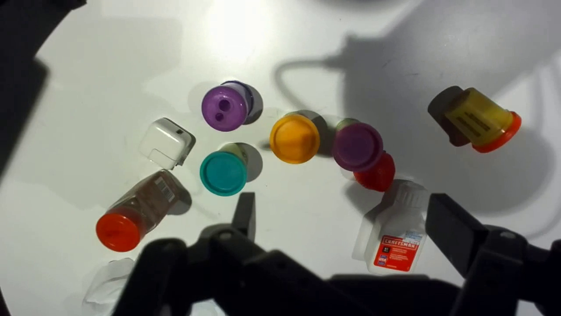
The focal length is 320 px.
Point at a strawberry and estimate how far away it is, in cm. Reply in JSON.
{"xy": [379, 175], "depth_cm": 33.9}
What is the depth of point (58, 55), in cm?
36.3
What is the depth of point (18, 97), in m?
0.384
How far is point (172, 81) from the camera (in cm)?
36.6
